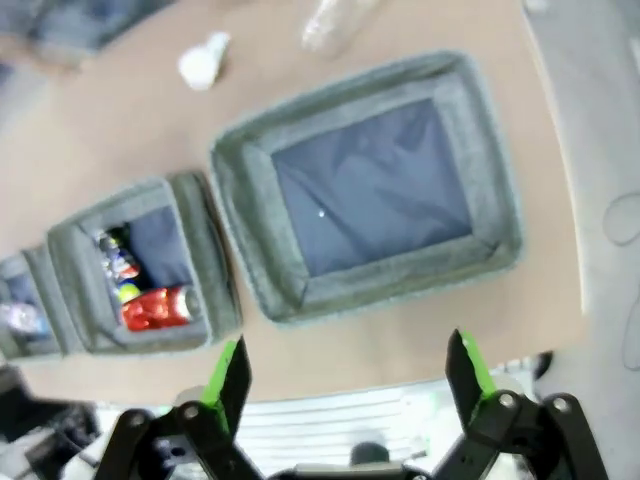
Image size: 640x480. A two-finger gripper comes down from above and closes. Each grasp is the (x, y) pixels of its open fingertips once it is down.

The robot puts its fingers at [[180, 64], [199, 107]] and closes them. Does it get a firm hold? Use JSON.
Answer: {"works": false, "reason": "slips"}

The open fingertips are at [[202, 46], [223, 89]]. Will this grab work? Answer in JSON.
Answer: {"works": true}

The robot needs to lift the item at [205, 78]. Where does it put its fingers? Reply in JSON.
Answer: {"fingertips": [[202, 43], [217, 97]]}

